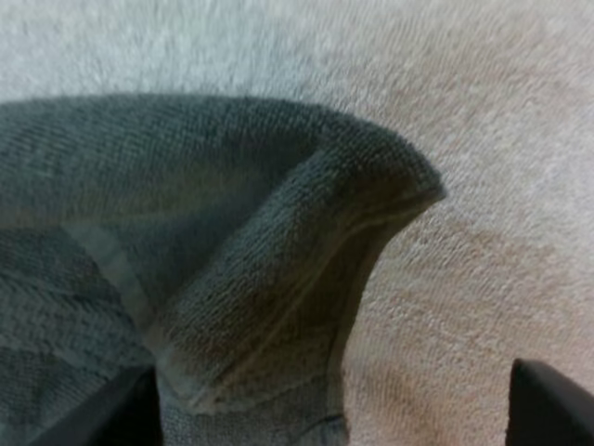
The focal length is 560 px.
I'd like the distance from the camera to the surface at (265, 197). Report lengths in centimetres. about 18.0 centimetres
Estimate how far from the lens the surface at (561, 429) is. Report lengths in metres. about 0.072 metres
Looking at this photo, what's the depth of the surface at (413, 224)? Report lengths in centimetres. about 27.2 centimetres
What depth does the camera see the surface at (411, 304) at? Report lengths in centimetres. about 27.4 centimetres
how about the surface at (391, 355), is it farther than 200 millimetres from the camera yes
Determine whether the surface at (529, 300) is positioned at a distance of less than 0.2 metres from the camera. no
